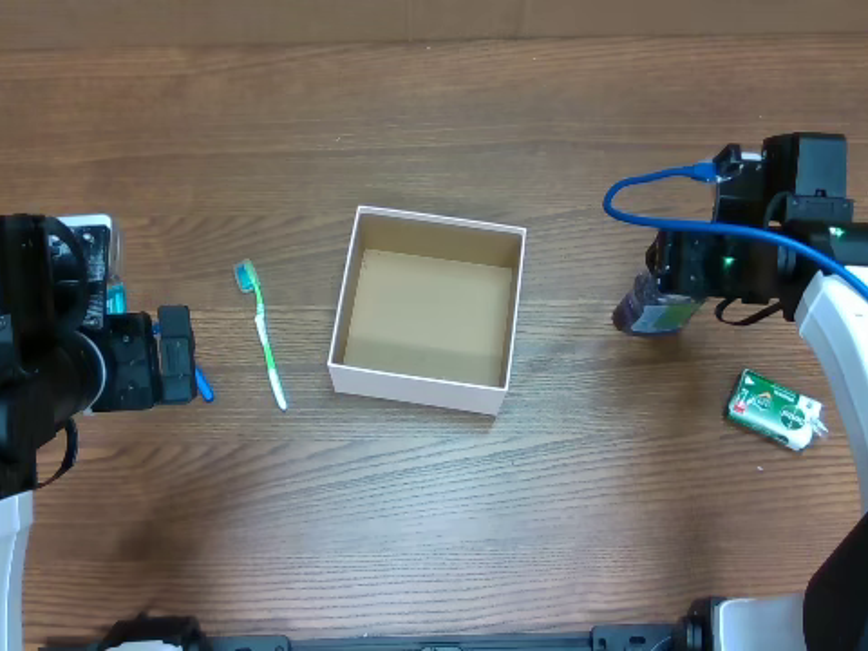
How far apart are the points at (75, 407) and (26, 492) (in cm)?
9.4
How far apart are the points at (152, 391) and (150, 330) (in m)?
0.041
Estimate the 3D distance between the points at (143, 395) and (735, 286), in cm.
48.8
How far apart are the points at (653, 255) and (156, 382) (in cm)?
50.2
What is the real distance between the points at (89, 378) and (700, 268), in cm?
52.2
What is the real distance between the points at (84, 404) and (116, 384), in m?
0.044
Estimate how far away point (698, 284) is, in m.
0.740
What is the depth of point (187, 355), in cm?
56.1
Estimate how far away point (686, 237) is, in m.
0.734
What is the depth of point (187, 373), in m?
0.562
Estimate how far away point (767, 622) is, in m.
0.596
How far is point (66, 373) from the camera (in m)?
0.473
